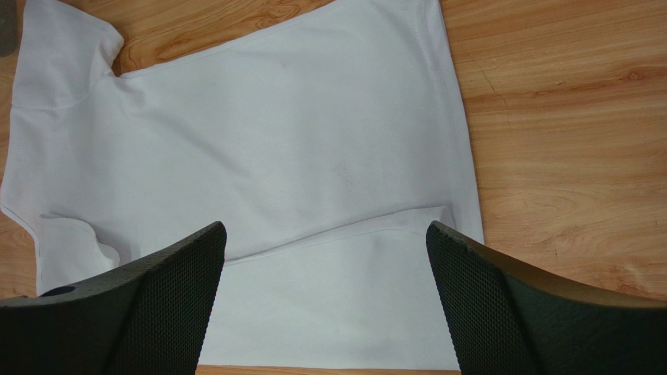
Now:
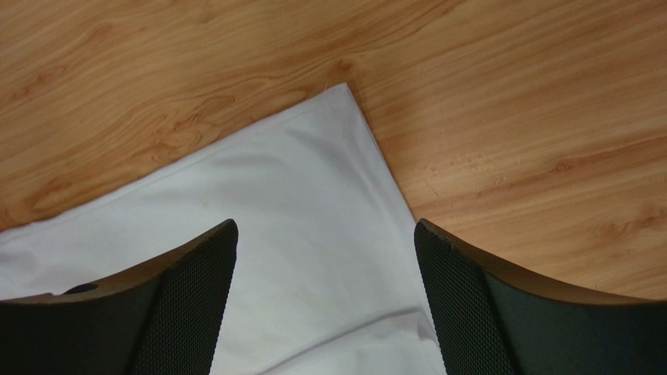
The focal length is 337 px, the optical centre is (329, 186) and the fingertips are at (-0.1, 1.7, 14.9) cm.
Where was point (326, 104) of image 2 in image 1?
out of view
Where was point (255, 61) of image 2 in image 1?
out of view
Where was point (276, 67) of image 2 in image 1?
out of view
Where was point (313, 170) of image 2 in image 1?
[382, 45]
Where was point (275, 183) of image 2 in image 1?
[346, 54]
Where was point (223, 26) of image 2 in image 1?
out of view
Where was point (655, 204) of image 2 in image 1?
out of view
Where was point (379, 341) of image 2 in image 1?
[399, 227]
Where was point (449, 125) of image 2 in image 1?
[520, 19]
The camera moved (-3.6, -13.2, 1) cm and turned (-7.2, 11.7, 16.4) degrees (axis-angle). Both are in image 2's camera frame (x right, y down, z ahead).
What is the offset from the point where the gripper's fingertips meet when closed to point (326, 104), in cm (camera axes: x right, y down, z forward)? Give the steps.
Match in image 1: out of view, so can't triangulate
Estimated depth ≈ 22.8 cm
Right of the camera = (x - centre x) × depth / focal length = (326 - 329) × 22.8 / 337 = -0.2 cm
Down from the camera = (y - centre y) × depth / focal length = (104 - 186) × 22.8 / 337 = -5.5 cm
Offset = (right, down, depth) - fingertips = (-0.2, -5.5, 22.8) - (-0.1, 1.7, 14.9) = (-0.1, -7.2, 7.9) cm
Would closing now pinch that exact spot? no
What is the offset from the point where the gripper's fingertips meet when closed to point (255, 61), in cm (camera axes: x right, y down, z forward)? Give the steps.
Match in image 1: out of view, so can't triangulate
Estimated depth ≈ 22.8 cm
Right of the camera = (x - centre x) × depth / focal length = (255 - 329) × 22.8 / 337 = -5.0 cm
Down from the camera = (y - centre y) × depth / focal length = (61 - 186) × 22.8 / 337 = -8.5 cm
Offset = (right, down, depth) - fingertips = (-5.0, -8.5, 22.8) - (-0.1, 1.7, 14.9) = (-4.9, -10.2, 7.9) cm
Would closing now pinch that exact spot? no
